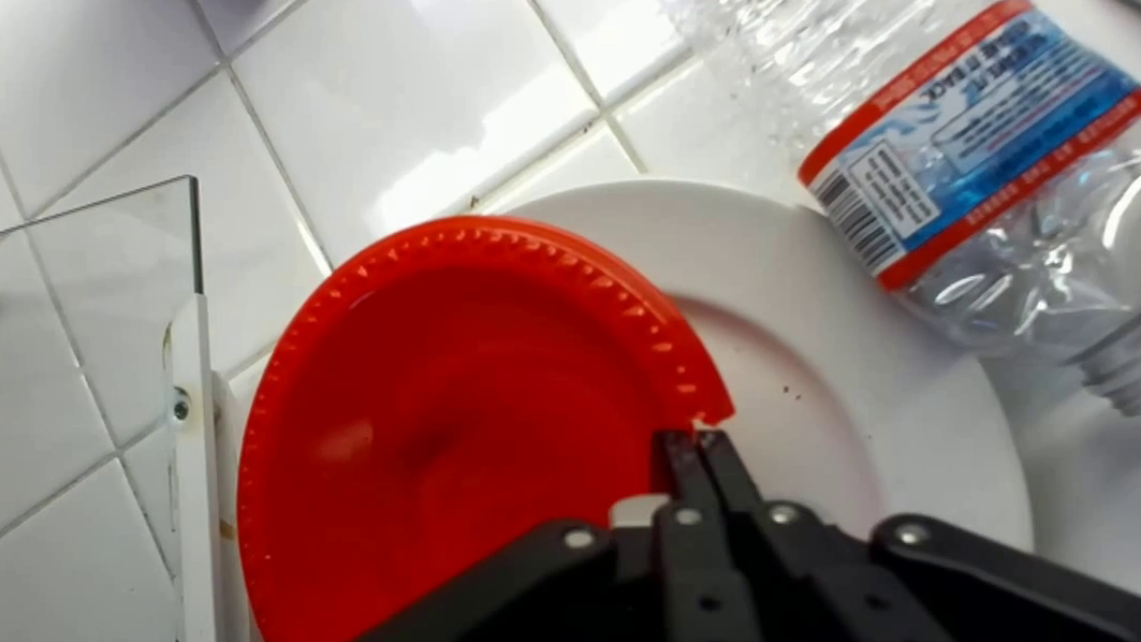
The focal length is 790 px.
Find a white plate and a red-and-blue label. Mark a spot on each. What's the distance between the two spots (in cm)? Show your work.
White plate: pixel (871, 434), depth ~ 22.0 cm
Red-and-blue label: pixel (1008, 103), depth ~ 17.6 cm
Offset in the image plane ~ 7.8 cm
Depth offset = 22.0 - 17.6 = 4.4 cm
Straight-line distance = sqrt(offset in the image plane**2 + depth offset**2) = sqrt(7.8**2 + 4.4**2) = 9.0 cm
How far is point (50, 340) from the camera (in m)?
0.319
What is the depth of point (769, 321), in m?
0.229
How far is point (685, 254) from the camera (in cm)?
23.3
